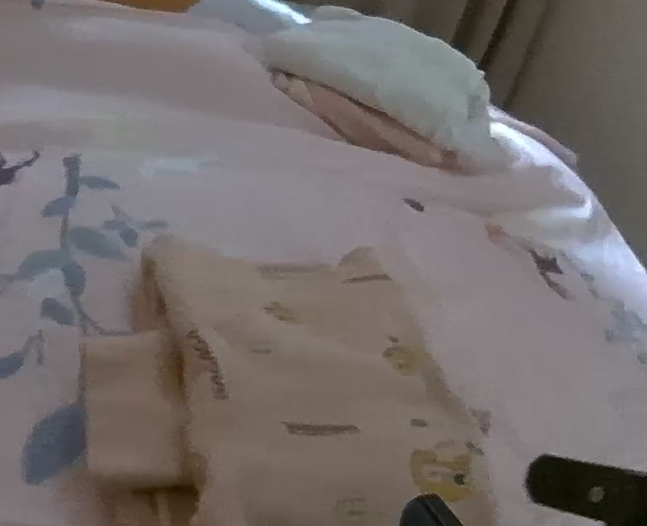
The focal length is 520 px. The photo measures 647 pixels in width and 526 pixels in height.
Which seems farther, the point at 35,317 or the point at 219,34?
the point at 219,34

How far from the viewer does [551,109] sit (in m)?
1.552

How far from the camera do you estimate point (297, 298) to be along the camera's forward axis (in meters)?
0.278

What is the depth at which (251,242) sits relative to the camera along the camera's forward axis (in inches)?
12.95

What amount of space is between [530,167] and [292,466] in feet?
2.136

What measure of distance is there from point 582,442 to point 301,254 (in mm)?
225

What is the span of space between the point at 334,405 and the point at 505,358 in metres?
0.168

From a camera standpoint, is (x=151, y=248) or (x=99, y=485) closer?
(x=99, y=485)

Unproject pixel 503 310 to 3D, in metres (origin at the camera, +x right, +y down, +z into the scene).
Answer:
(0.145, 0.032, 0.396)

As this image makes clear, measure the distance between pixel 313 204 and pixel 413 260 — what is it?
0.088 metres

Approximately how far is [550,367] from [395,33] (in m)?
0.471

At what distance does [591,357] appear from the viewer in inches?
15.96

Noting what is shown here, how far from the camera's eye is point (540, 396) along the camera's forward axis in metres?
0.316

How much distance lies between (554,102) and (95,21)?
1472 mm

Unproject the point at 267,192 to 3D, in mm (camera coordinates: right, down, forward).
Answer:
(-42, -55, 400)

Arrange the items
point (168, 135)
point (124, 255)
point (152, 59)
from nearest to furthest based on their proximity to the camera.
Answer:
point (124, 255), point (168, 135), point (152, 59)

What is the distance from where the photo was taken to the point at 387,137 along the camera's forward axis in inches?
22.87

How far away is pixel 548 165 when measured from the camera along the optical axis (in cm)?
75.2

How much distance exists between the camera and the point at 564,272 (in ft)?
1.801

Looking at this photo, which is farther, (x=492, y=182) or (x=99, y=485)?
(x=492, y=182)

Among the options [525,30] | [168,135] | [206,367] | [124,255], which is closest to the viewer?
[206,367]

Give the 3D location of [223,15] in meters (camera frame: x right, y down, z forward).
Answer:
(-0.146, -0.433, 0.815)

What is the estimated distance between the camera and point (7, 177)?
293 mm
